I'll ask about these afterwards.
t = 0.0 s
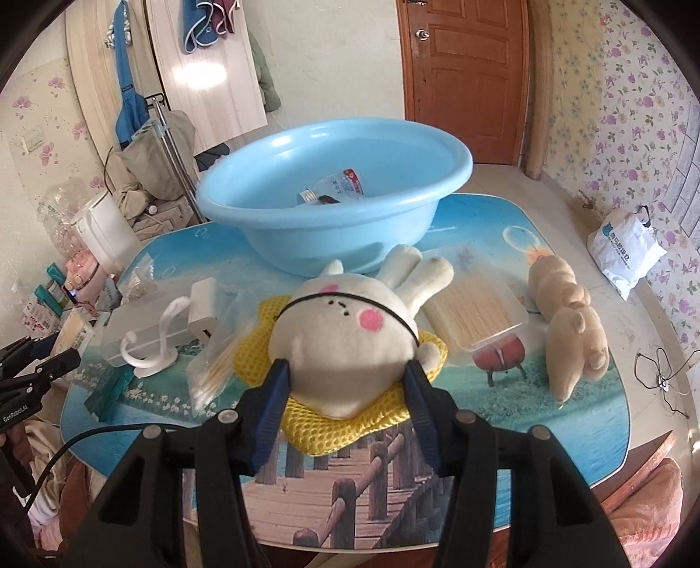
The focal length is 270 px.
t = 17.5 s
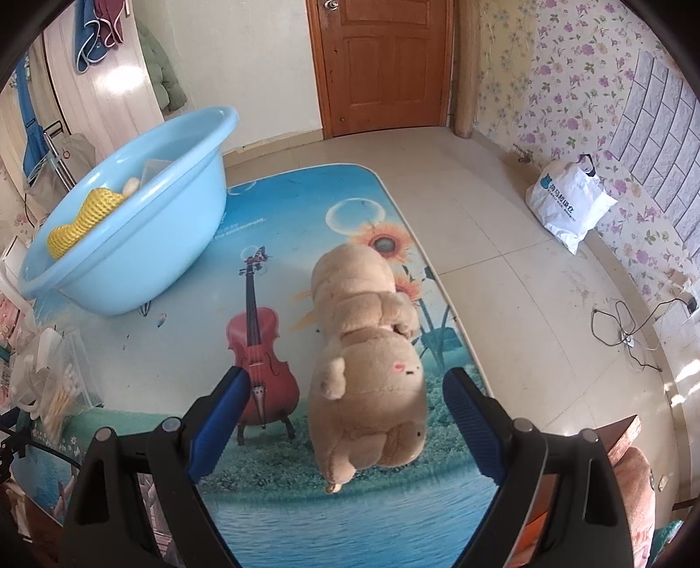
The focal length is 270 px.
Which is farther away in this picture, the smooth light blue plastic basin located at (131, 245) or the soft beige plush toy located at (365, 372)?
the smooth light blue plastic basin

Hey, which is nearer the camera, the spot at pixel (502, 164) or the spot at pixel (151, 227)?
the spot at pixel (151, 227)

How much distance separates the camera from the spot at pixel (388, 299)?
113 millimeters

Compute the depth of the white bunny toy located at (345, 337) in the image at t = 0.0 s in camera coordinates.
111 millimeters

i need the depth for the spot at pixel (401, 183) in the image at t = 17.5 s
1141 millimeters

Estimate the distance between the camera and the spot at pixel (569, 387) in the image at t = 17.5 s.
577 millimeters

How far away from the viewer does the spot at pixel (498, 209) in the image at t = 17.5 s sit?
1018 millimeters

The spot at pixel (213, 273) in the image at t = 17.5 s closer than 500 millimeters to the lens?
yes

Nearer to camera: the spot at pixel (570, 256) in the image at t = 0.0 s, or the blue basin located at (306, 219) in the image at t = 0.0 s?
the blue basin located at (306, 219) in the image at t = 0.0 s

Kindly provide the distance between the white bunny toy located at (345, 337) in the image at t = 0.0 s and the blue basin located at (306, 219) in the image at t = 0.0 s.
69 millimeters

